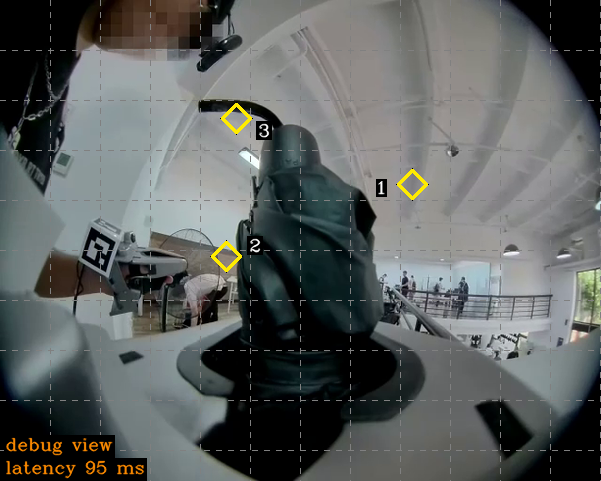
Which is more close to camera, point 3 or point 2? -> Point 3, by the look of it.
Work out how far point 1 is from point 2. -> approx 4.76 metres
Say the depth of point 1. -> The camera is 2.70 metres from point 1.
